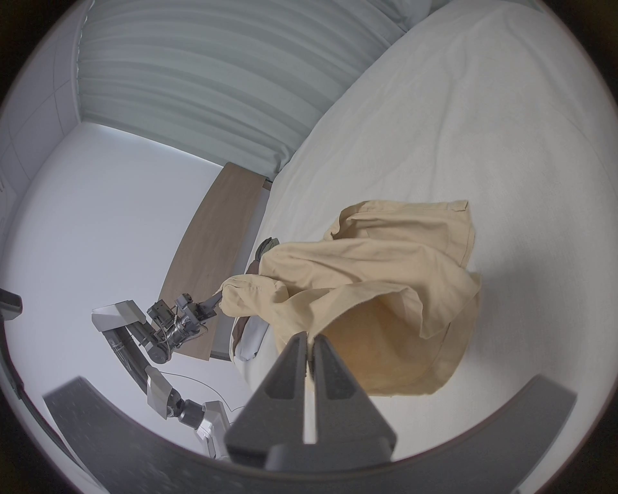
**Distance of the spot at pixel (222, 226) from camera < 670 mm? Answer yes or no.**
no

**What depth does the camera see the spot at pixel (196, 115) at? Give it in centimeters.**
91.0 cm

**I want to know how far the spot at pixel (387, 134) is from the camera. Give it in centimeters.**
29.8 cm

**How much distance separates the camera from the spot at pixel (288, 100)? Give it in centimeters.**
87.5 cm

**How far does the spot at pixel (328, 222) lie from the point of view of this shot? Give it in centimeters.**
39.4 cm

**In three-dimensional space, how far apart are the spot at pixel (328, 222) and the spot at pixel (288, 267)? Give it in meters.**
0.171 m

